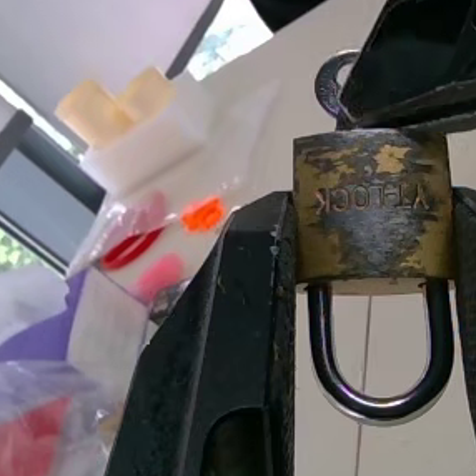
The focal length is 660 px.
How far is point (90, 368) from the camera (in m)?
0.374
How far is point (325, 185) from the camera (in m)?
0.096
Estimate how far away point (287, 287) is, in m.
0.080
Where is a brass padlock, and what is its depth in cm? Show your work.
Position in the image: (373, 207)
Opposite edges: (297, 207), (451, 202)
Span in pixels = sqrt((451 - 297)**2 + (207 - 202)**2) = 154 px
True span ~ 2.2 cm
Distance = focal length * true span / span in pixels = 660 * 2.2 / 154 = 9.4 cm
